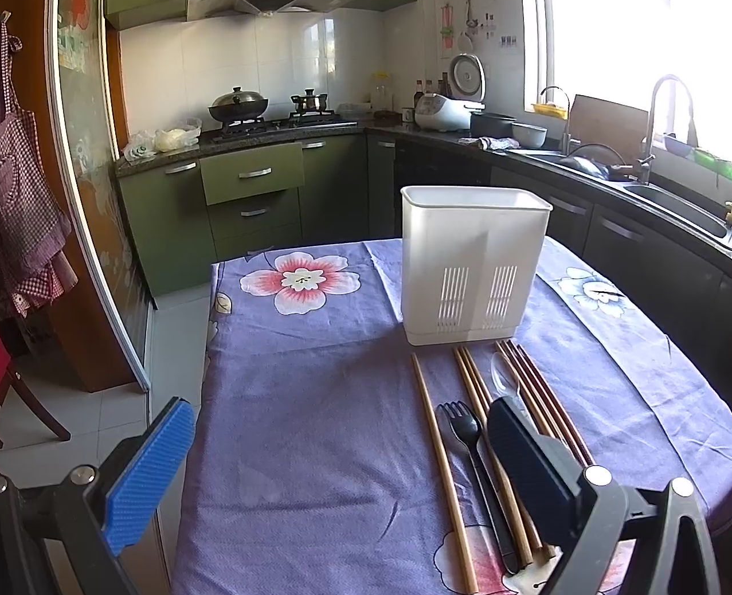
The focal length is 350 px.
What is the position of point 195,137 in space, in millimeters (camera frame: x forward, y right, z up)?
(1600, -901, 873)

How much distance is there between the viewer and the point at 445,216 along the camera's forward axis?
295mm

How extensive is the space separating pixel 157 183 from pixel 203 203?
0.254m

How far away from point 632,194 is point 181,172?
1727 millimetres

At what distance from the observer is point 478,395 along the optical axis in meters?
0.315

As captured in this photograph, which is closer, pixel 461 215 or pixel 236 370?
pixel 461 215

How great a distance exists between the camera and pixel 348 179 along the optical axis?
1.818 metres

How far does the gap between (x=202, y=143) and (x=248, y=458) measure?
67.91 inches

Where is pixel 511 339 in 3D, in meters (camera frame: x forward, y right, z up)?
(0.387, 0.170, -0.048)

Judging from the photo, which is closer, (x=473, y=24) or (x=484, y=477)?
(x=484, y=477)

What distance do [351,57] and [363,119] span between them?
20.10 inches

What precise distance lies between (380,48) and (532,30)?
1.182 meters

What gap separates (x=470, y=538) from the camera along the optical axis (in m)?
0.200

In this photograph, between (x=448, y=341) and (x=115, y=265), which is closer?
(x=448, y=341)

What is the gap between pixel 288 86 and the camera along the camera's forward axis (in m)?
1.918

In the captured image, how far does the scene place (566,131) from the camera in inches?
46.25

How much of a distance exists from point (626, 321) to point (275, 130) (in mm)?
1693

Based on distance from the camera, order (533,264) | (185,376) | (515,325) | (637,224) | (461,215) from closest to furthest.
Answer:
1. (461,215)
2. (533,264)
3. (515,325)
4. (637,224)
5. (185,376)

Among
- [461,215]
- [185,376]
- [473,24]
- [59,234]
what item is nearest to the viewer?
[461,215]

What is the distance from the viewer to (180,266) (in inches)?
64.75

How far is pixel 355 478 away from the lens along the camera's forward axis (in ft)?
0.808

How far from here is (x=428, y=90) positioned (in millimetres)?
1843

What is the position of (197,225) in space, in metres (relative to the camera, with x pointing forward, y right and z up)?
(1.568, -0.822, 0.359)
